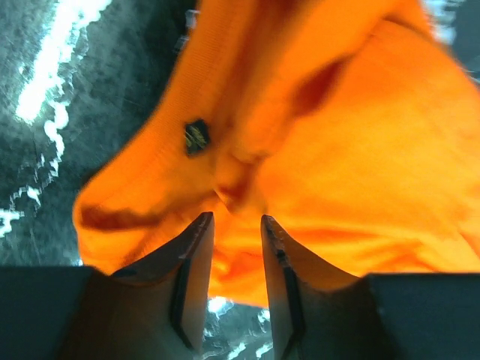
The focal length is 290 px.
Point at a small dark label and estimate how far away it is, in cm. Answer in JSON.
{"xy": [197, 139], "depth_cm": 12.9}
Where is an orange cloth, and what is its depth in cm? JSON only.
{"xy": [342, 116], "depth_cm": 12.6}
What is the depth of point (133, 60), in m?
0.114
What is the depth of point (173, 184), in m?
0.147
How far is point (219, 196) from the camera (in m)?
0.153
